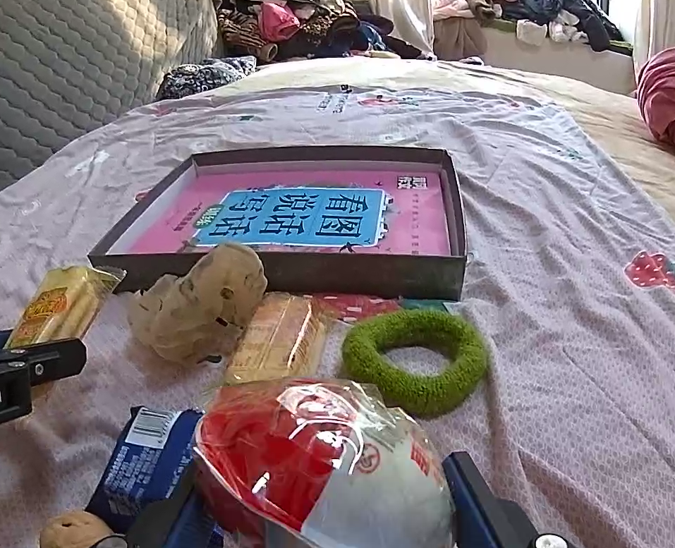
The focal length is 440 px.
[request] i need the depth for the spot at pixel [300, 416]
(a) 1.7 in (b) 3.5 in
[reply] (b)
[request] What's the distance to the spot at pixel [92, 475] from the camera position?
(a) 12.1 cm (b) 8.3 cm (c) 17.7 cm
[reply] (c)
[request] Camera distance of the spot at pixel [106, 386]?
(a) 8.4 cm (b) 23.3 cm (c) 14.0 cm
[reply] (b)
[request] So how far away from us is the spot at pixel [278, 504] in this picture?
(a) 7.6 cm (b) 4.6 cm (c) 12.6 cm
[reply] (a)
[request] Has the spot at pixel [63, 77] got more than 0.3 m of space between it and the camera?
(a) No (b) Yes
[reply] (b)
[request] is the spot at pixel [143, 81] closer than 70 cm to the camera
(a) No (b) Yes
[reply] (a)
